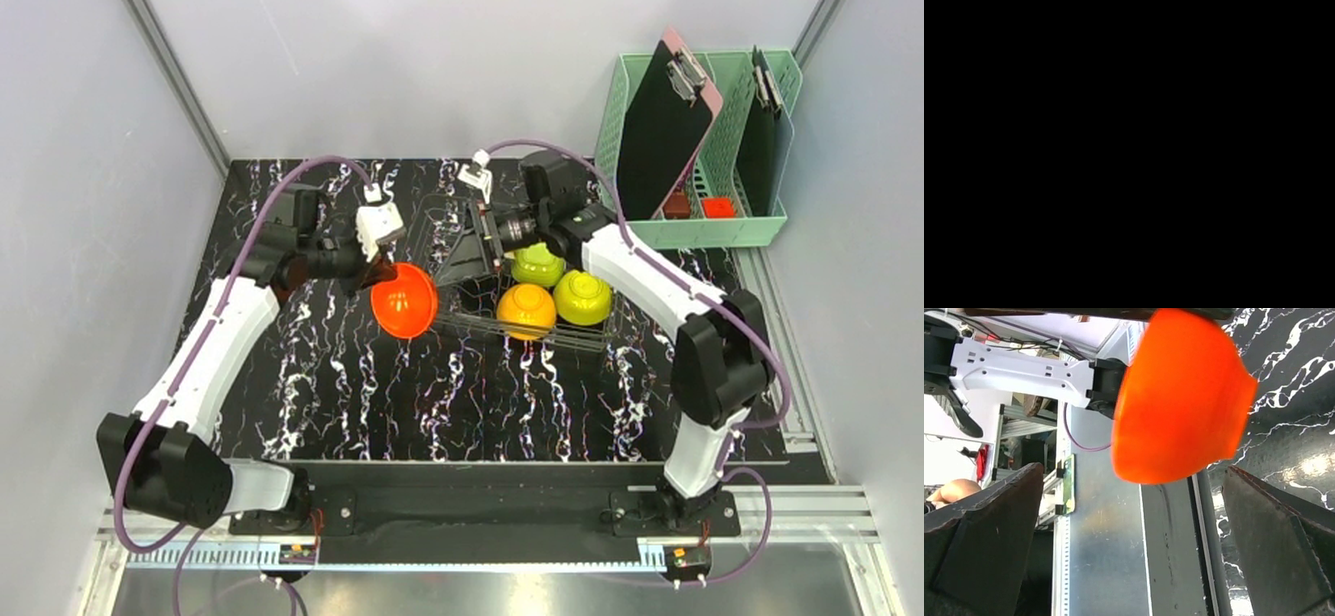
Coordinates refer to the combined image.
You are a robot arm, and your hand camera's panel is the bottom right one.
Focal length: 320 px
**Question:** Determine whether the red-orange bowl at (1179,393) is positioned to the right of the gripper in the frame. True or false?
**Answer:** true

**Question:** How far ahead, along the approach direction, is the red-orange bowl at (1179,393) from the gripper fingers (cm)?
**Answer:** 2.4

